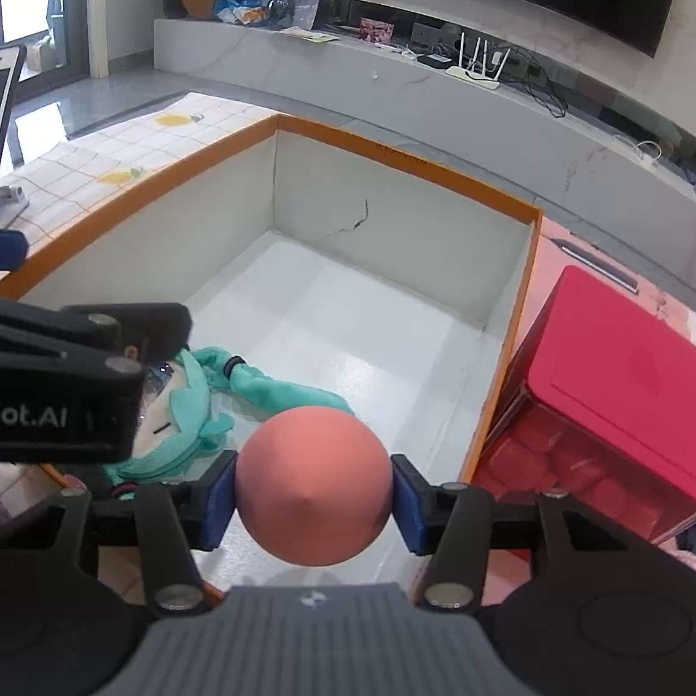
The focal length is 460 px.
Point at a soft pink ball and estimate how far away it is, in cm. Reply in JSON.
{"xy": [314, 484], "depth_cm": 10.5}
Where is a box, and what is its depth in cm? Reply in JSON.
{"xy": [405, 212], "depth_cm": 32.2}
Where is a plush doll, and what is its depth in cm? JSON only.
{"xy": [200, 420], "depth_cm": 23.0}
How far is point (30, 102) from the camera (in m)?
1.731
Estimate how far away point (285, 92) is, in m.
1.748
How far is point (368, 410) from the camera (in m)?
0.287
